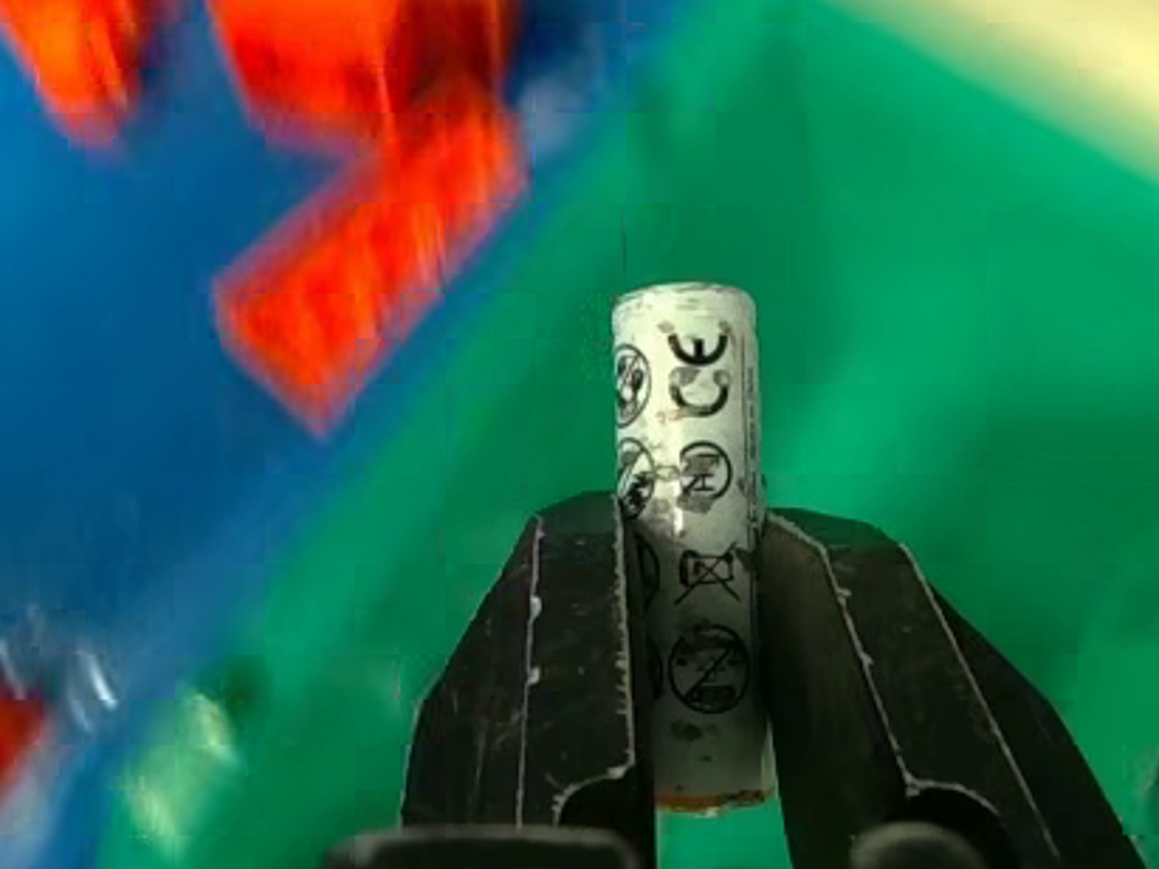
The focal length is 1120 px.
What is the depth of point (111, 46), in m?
0.216
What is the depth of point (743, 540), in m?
0.100
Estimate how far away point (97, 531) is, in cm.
19.5
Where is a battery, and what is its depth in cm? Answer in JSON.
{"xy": [686, 337], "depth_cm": 9.9}
